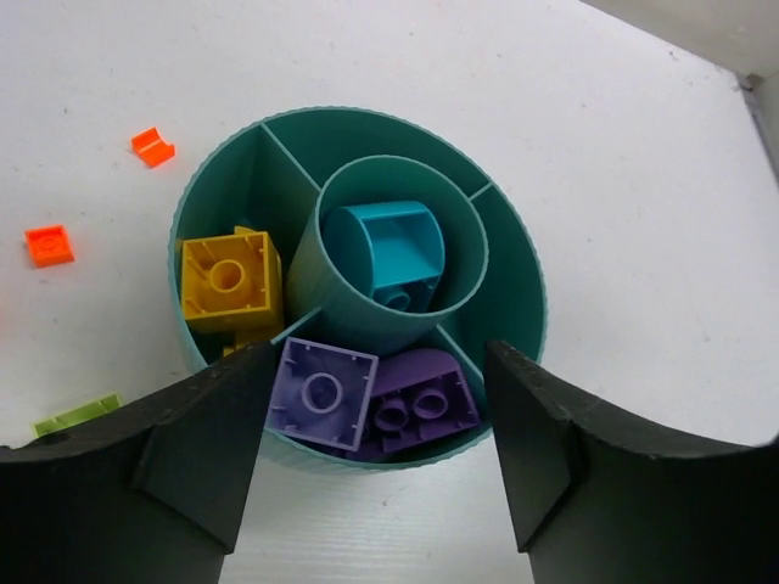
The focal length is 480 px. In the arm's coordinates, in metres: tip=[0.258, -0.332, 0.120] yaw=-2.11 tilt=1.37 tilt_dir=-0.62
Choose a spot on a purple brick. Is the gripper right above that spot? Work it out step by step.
Purple brick: at (323, 383)
Where the gripper would land: (356, 367)
Error right in the picture ≈ -0.011 m
Error up in the picture ≈ -0.005 m
Picture right, in the arm's axes = (cos(yaw), sin(yaw)) = (cos(-2.11), sin(-2.11)) = (-0.513, -0.858)
Picture up, in the arm's axes = (-sin(yaw), cos(yaw)) = (0.858, -0.513)
Move = error right × picture right + error up × picture up = -0.011 × (-0.513, -0.858) + (-0.005) × (0.858, -0.513) = (0.001, 0.012) m
Target = tip + move = (0.258, -0.332) + (0.001, 0.012) = (0.259, -0.320) m
Distance to move = √(0.001² + 0.012²) = 0.012 m
Lined up (within 0.02 m)? 0.012 < 0.02, so yes
